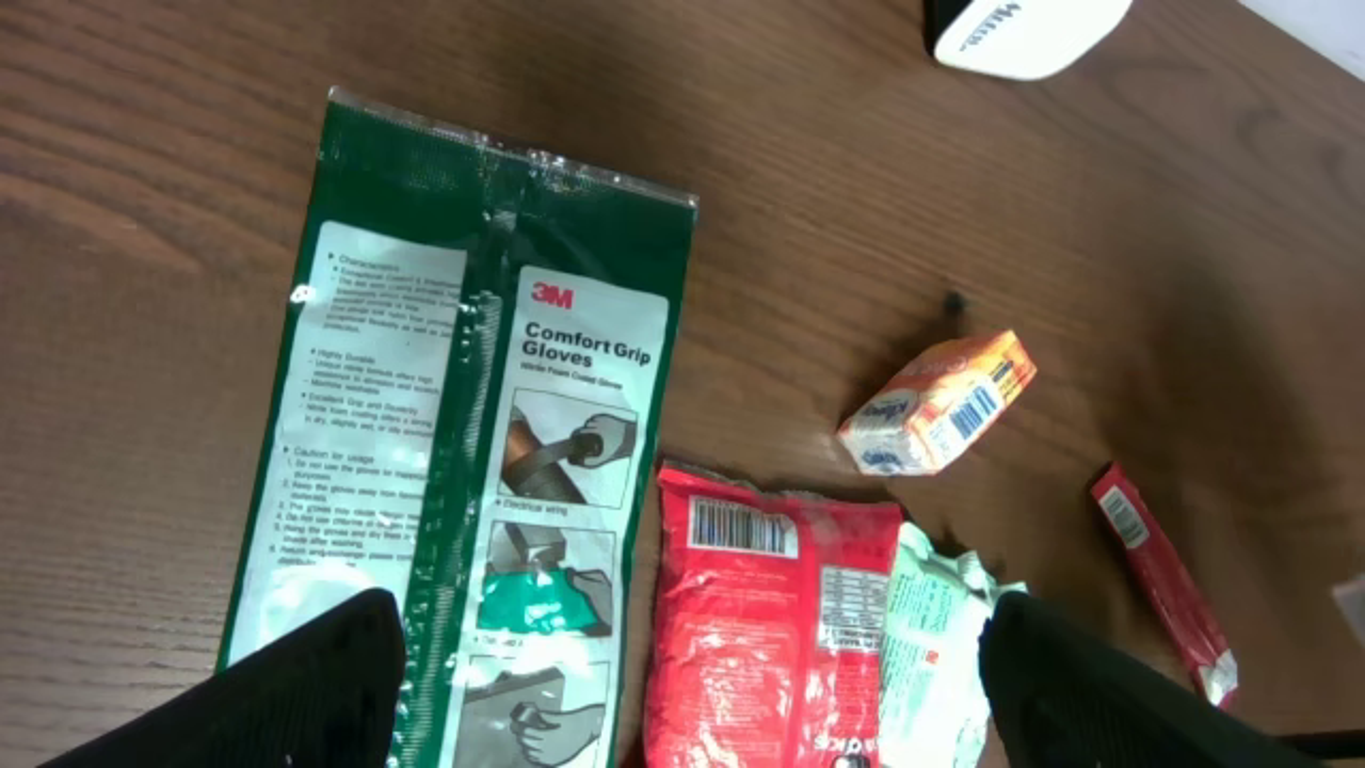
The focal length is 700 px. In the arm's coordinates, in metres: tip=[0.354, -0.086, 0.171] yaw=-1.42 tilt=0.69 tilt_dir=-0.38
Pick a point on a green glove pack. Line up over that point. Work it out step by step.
Green glove pack: at (485, 295)
Spot straight below the gripper: (502, 534)
Gap right in the image ≈ -0.010 m
Gap up in the image ≈ 0.086 m
Image right, in the arm's axes = (cos(yaw), sin(yaw)) = (cos(-1.42), sin(-1.42)) = (0.150, -0.989)
Image up, in the arm's axes = (-sin(yaw), cos(yaw)) = (0.989, 0.150)
Move = gap right × image right + gap up × image up = -0.010 × (0.150, -0.989) + 0.086 × (0.989, 0.150) = (0.084, 0.023) m
Goal = tip + move = (0.354, -0.086) + (0.084, 0.023) = (0.438, -0.063) m
Length of the move = √(0.084² + 0.023²) = 0.087 m
Lined up to begin with (within 0.02 m)? 0.087 ≥ 0.02, so no
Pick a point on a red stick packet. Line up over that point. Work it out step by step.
Red stick packet: at (1154, 562)
Spot straight below the gripper: (502, 534)
Gap right in the image ≈ 0.340 m
Gap up in the image ≈ -0.023 m
Image right, in the arm's axes = (cos(yaw), sin(yaw)) = (cos(-1.42), sin(-1.42)) = (0.150, -0.989)
Image up, in the arm's axes = (-sin(yaw), cos(yaw)) = (0.989, 0.150)
Move = gap right × image right + gap up × image up = 0.340 × (0.150, -0.989) + (-0.023) × (0.989, 0.150) = (0.028, -0.340) m
Goal = tip + move = (0.354, -0.086) + (0.028, -0.340) = (0.382, -0.426) m
Length of the move = √(0.028² + (-0.340)²) = 0.341 m
Lined up to begin with (within 0.02 m)? 0.341 ≥ 0.02, so no
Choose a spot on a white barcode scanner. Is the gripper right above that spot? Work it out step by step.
White barcode scanner: at (1007, 39)
Spot straight below the gripper: (502, 534)
Gap right in the image ≈ 0.232 m
Gap up in the image ≈ 0.238 m
Image right, in the arm's axes = (cos(yaw), sin(yaw)) = (cos(-1.42), sin(-1.42)) = (0.150, -0.989)
Image up, in the arm's axes = (-sin(yaw), cos(yaw)) = (0.989, 0.150)
Move = gap right × image right + gap up × image up = 0.232 × (0.150, -0.989) + 0.238 × (0.989, 0.150) = (0.270, -0.194) m
Goal = tip + move = (0.354, -0.086) + (0.270, -0.194) = (0.624, -0.280) m
Length of the move = √(0.270² + (-0.194)²) = 0.332 m
Lined up (within 0.02 m)? 0.332 ≥ 0.02, so no
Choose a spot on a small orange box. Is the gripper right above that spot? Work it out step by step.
Small orange box: at (941, 402)
Spot straight below the gripper: (502, 534)
Gap right in the image ≈ 0.164 m
Gap up in the image ≈ 0.051 m
Image right, in the arm's axes = (cos(yaw), sin(yaw)) = (cos(-1.42), sin(-1.42)) = (0.150, -0.989)
Image up, in the arm's axes = (-sin(yaw), cos(yaw)) = (0.989, 0.150)
Move = gap right × image right + gap up × image up = 0.164 × (0.150, -0.989) + 0.051 × (0.989, 0.150) = (0.075, -0.155) m
Goal = tip + move = (0.354, -0.086) + (0.075, -0.155) = (0.429, -0.241) m
Length of the move = √(0.075² + (-0.155)²) = 0.172 m
Lined up (within 0.02 m)? 0.172 ≥ 0.02, so no
